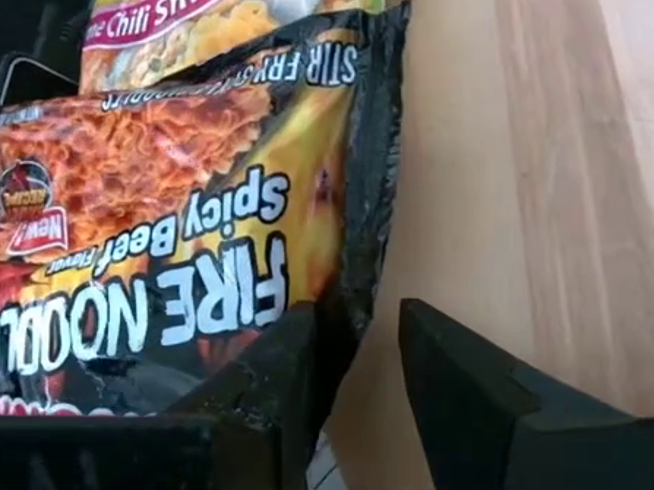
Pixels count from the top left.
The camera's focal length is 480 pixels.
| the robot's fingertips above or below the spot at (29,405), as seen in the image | above |
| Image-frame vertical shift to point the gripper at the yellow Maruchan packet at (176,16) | up |
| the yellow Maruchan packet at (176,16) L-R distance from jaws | left: 5.1 cm |
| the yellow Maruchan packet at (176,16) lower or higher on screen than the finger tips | higher |
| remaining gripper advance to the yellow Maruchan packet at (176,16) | 6.2 cm |
